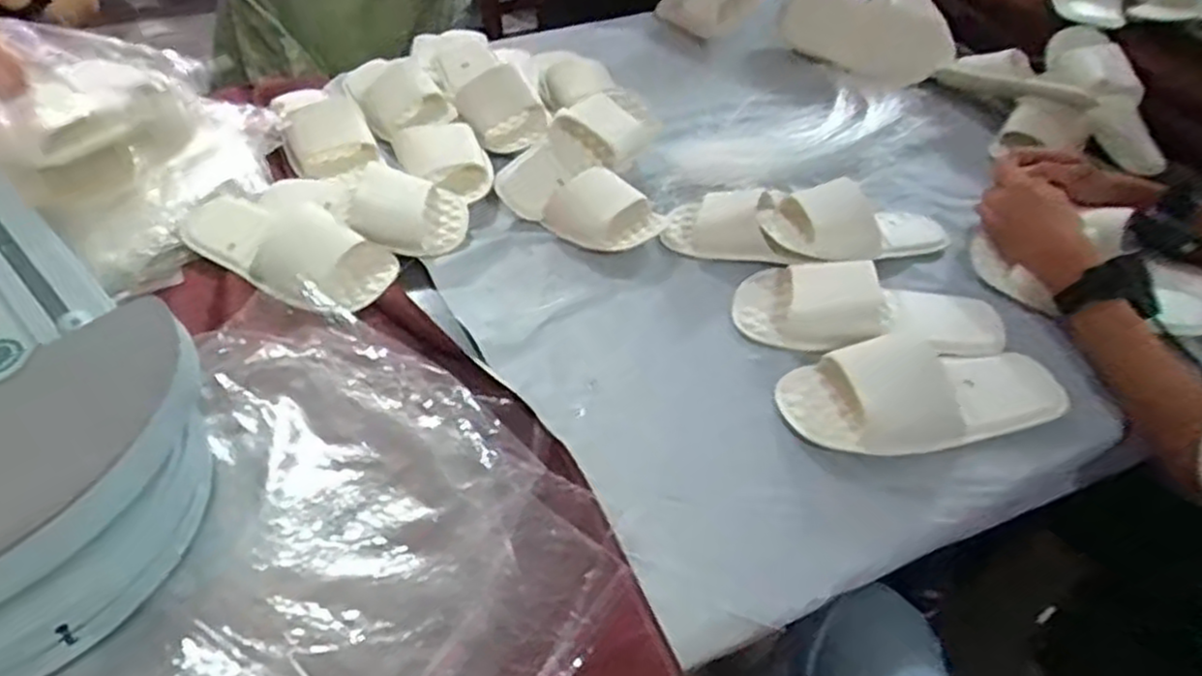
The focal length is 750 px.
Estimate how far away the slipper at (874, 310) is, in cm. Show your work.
Edges: (731, 305), (995, 310)
True size across the view ≈ 27.7 cm
Size in the image = sqrt((995 - 731)^2 + (310 - 305)^2) = 264 px
Distance = focal length * true size / size in the image = 750 * 27.7 / 264 = 78.7 cm
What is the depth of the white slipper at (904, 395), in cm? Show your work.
Edges: (776, 406), (1057, 380)
True size across the view ≈ 26.8 cm
Size in the image = sqrt((1057 - 776)^2 + (406 - 380)^2) = 282 px
Distance = focal length * true size / size in the image = 750 * 26.8 / 282 = 71.3 cm
